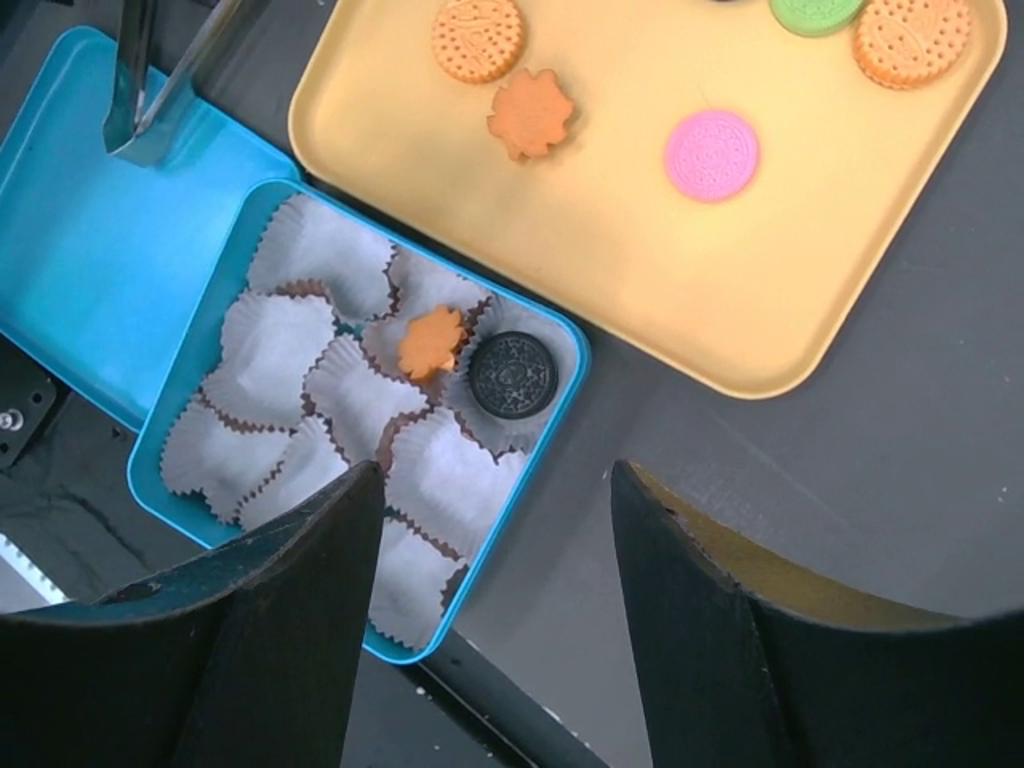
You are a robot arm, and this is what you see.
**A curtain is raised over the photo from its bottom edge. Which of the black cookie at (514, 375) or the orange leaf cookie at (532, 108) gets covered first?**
The black cookie.

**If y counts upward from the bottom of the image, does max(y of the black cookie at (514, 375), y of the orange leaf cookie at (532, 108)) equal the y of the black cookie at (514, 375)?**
No.

